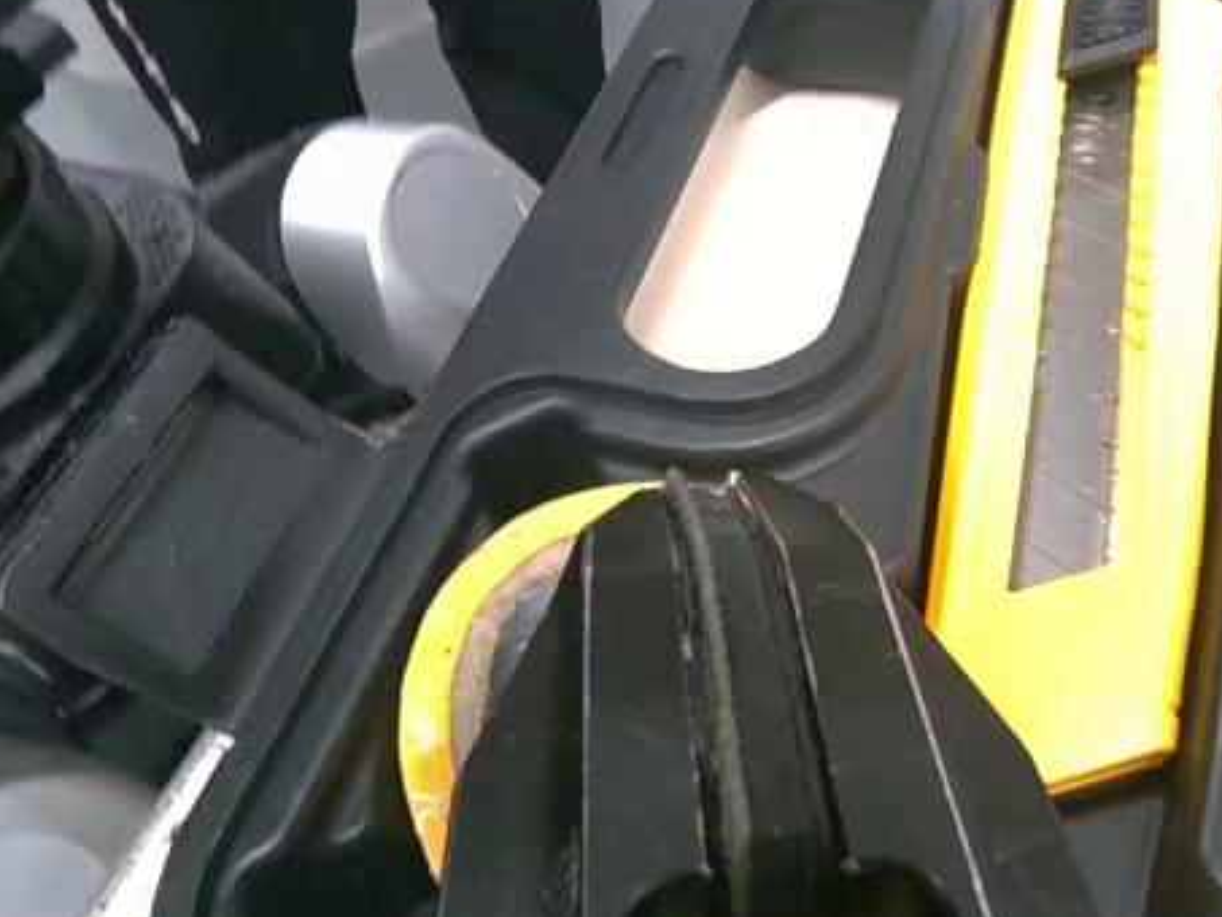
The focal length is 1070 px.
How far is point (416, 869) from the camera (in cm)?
9.7
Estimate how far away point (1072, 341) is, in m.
0.121
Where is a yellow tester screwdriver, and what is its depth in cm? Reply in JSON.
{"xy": [1066, 554], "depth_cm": 10.6}
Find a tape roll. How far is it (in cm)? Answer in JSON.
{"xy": [478, 621], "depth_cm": 10.0}
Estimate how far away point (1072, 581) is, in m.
0.102
